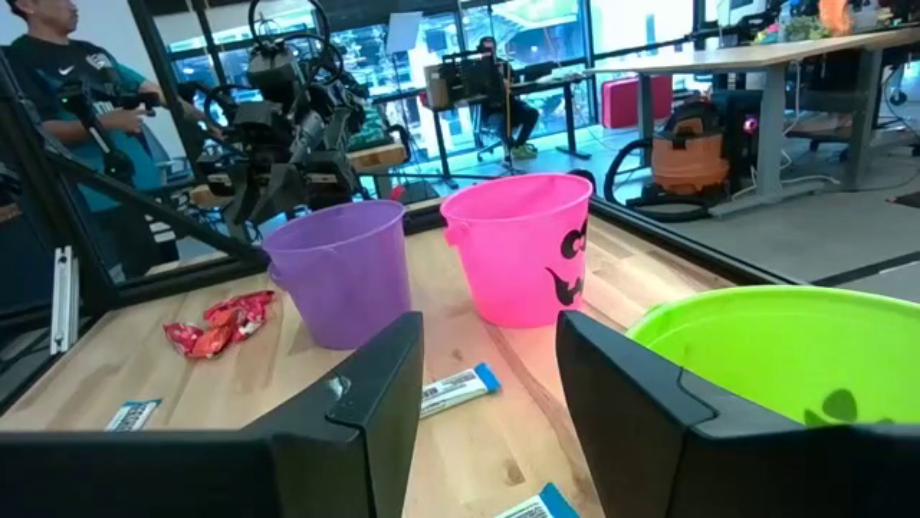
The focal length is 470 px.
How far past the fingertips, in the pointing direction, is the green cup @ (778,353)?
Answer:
Around 10.1 centimeters
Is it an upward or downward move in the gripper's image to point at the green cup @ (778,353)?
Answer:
Down
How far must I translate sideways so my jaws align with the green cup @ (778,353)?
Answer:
Right by 14.7 centimeters
